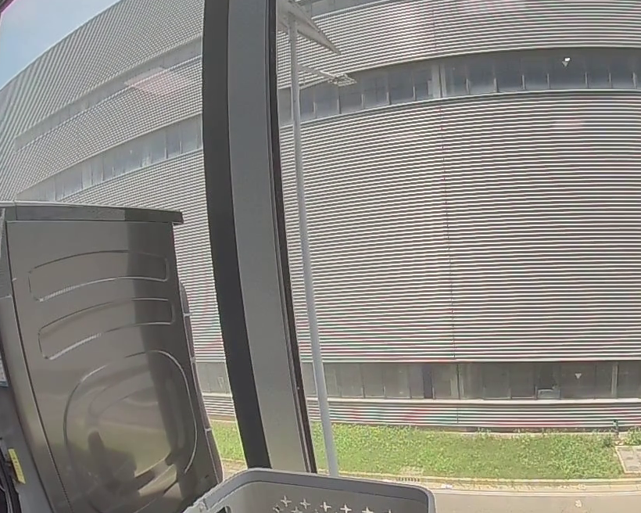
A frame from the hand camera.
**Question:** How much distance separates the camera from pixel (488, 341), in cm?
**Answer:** Roughly 78.0 centimeters.

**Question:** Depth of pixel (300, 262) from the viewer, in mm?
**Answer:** Roughly 966 millimeters from the viewpoint.

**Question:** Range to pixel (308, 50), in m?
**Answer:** I'd estimate 0.946 meters.

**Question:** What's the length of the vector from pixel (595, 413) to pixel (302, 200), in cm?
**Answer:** Approximately 82.2 centimeters.

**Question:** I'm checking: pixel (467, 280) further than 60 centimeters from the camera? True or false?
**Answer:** True

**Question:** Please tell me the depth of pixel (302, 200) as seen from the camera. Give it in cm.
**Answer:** It's about 96.8 centimeters away.

